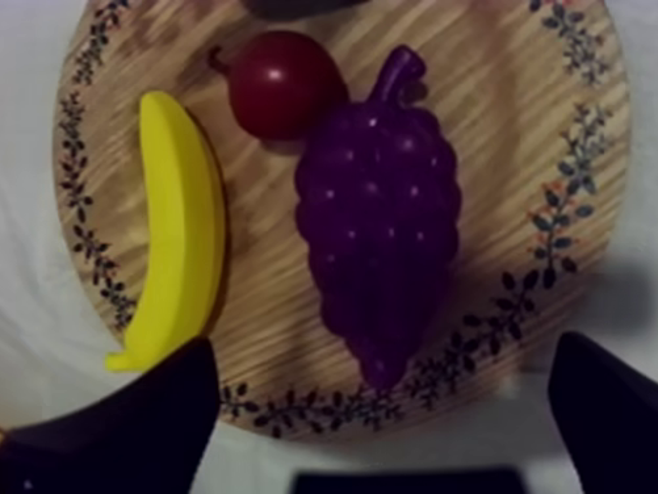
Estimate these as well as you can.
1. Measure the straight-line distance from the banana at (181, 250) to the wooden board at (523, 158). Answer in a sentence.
The segment joining the banana at (181, 250) and the wooden board at (523, 158) has a length of 15.9 cm.
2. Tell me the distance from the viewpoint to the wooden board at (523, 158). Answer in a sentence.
The estimated depth of the wooden board at (523, 158) from the camera is 20.7 cm.
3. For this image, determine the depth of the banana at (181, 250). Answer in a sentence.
The z-distance from the camera to the banana at (181, 250) is 23.0 cm.
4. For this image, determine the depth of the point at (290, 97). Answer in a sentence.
Looking through the camera, the point at (290, 97) is about 20.3 cm away.
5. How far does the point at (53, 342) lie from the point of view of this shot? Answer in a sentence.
The distance between the lens and the point at (53, 342) is 32.7 cm.
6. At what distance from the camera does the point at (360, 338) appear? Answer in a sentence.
As far as I can tell, the point at (360, 338) is 20.0 cm from the camera.
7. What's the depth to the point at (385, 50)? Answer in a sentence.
The estimated depth of the point at (385, 50) from the camera is 22.9 cm.
